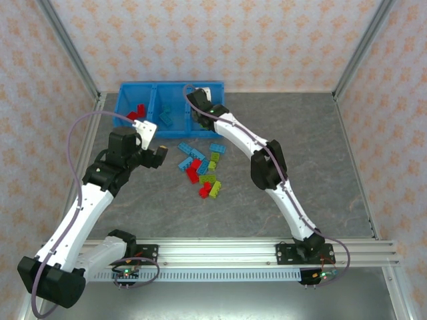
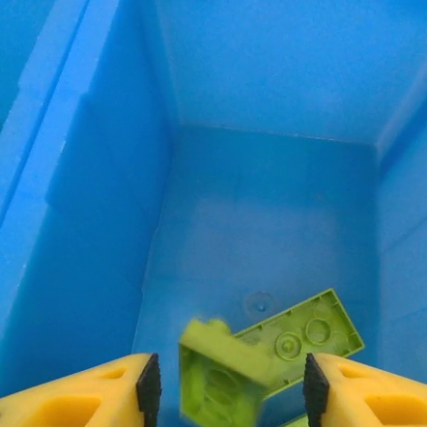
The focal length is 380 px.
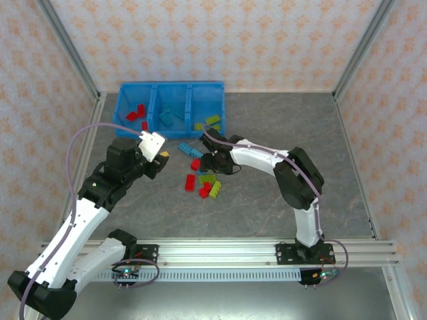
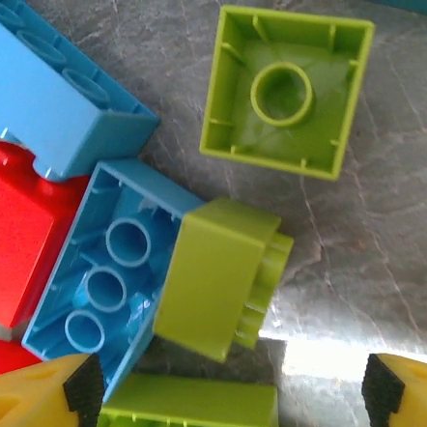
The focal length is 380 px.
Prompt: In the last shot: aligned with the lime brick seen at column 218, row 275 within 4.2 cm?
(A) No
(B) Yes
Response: (B)

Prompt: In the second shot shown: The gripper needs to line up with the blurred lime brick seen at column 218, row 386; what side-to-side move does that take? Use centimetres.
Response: left 0.5 cm

